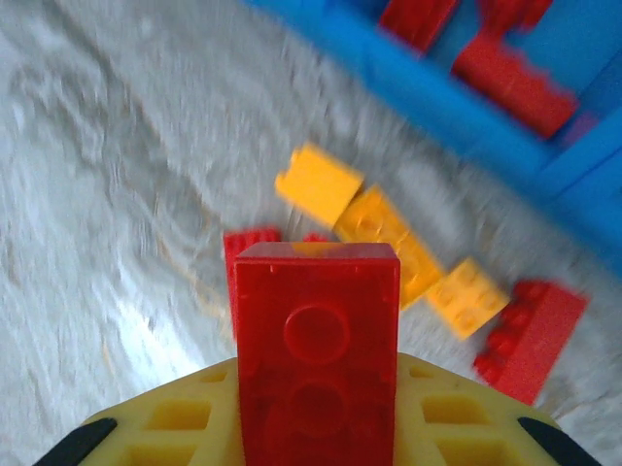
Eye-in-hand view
How far from the surface at column 492, row 403 is the red brick at pixel column 316, row 340? Reply in plain English. Roughly 3.3 centimeters.
How far from the surface at column 426, row 125 is the surface at column 476, row 302? Reply in plain English. Roughly 9.9 centimeters.
How far from the surface at column 443, row 229 is the surface at column 82, row 87? Reply in plain English. Roughly 27.1 centimeters.
How far from the surface at column 247, row 414 is the surface at column 366, row 289? Reply in plain English. Roughly 3.2 centimeters.
What distance is the red brick at pixel column 316, row 340 from the camera at? Reply in plain English. Depth: 6.5 centimeters.
